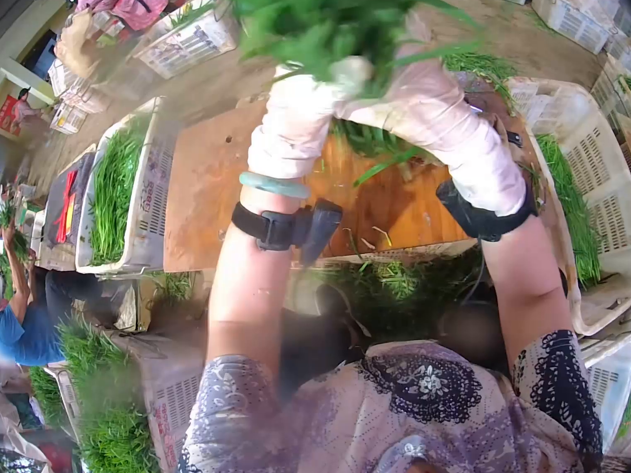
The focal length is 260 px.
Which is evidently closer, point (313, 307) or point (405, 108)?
point (405, 108)

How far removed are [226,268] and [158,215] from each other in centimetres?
71.9

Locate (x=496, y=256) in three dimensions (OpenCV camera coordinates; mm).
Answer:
(181, 19, 208)

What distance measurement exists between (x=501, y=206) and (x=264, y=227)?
20.9cm

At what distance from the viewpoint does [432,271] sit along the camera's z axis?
0.671m

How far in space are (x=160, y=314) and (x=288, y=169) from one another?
1.023m

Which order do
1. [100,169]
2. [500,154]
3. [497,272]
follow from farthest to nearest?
[100,169]
[497,272]
[500,154]

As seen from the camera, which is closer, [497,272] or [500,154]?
[500,154]

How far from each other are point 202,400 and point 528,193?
0.339 m

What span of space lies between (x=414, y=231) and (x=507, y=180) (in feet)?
0.848

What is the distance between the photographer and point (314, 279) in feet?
2.636

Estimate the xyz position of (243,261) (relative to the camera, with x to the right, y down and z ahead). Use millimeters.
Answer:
(-68, 24, 235)

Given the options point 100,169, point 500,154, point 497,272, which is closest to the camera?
point 500,154

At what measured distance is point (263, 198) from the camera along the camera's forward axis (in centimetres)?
22.3

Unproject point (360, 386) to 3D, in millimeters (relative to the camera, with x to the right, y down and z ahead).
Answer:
(46, 153, 227)

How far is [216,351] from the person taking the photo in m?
0.238

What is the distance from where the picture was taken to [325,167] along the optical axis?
47.6 cm

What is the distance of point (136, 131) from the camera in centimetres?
75.6

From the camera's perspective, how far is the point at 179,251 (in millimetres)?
527

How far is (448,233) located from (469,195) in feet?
0.759

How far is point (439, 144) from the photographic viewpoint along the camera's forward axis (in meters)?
0.168

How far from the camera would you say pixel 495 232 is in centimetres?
19.0
